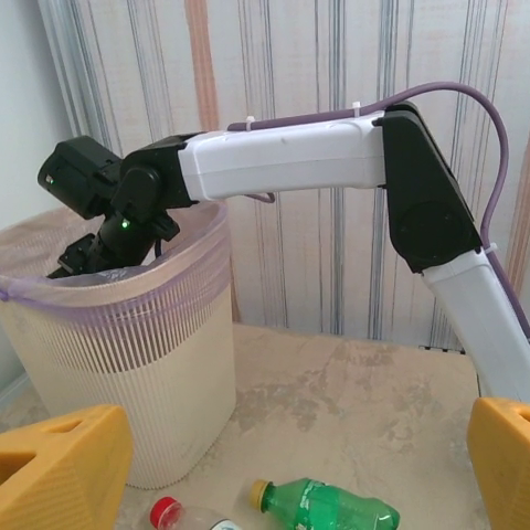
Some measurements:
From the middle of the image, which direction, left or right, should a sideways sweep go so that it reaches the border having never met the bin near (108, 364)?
right

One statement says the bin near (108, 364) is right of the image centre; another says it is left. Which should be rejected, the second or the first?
the first

